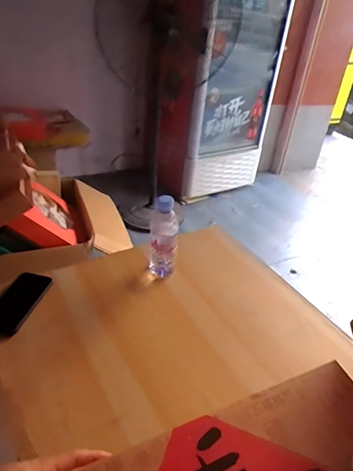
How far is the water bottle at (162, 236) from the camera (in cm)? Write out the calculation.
Endpoints: (166, 195), (162, 278)
True size ~ 17.5 cm
Apparent size = sqrt((166 - 162)**2 + (278 - 195)**2) = 83 px
Focal length ~ 390 px
Depth = focal length * true size / apparent size = 390 * 17.5 / 83 = 82.2 cm
